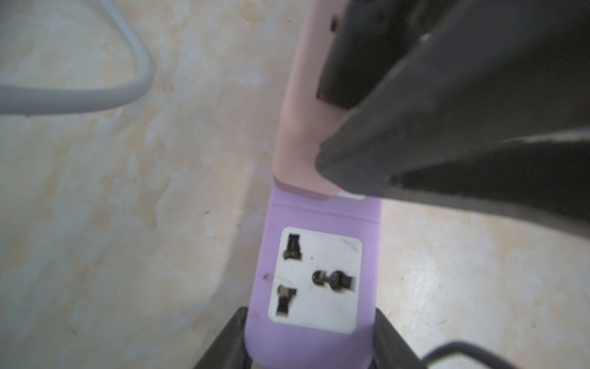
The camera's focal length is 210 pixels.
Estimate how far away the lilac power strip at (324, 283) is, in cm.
7.6
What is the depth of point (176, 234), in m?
0.104
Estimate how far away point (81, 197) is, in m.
0.105
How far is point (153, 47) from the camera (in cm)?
12.9
